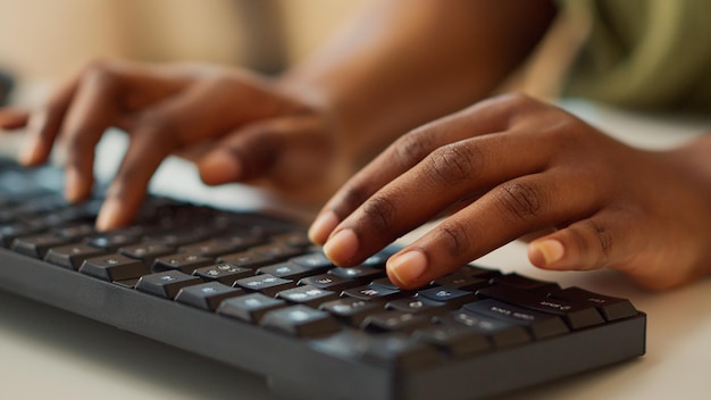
[INFO] pixel (x=198, y=321) distance to camera (cm): 45.2
[INFO] closer to camera (the shift key at (x=545, y=305) vs pixel (x=563, y=121)): shift key at (x=545, y=305)
[INFO] camera depth of pixel (x=579, y=194) (cm): 52.4
[INFO] pixel (x=662, y=249) distance to camera (cm): 53.8
[INFO] pixel (x=662, y=249) to the shift key at (x=545, y=305) straight line (cm): 9.1
